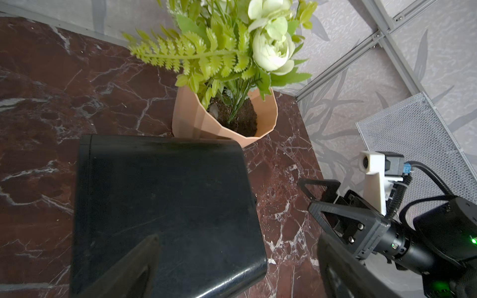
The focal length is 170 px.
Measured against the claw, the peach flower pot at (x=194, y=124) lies left.
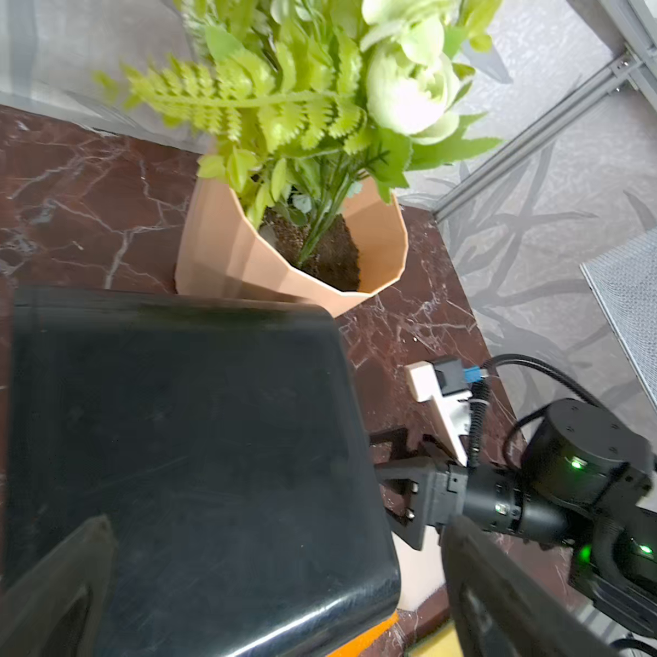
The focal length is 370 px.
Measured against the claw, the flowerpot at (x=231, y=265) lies left.
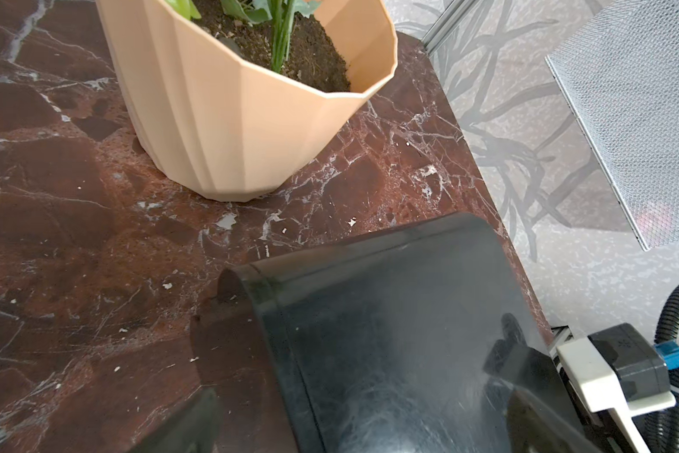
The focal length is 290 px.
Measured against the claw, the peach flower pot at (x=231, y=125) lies left.
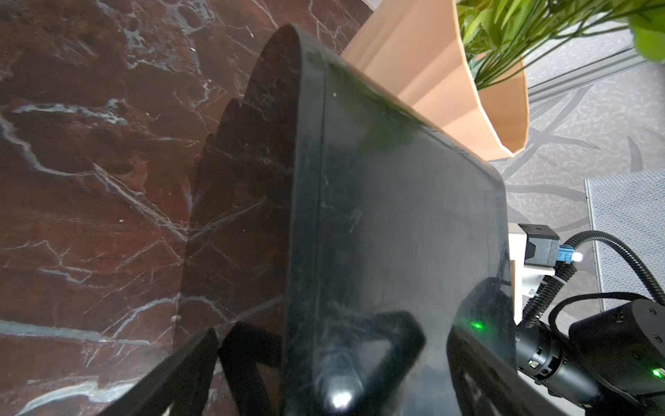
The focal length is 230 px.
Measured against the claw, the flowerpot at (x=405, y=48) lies right.
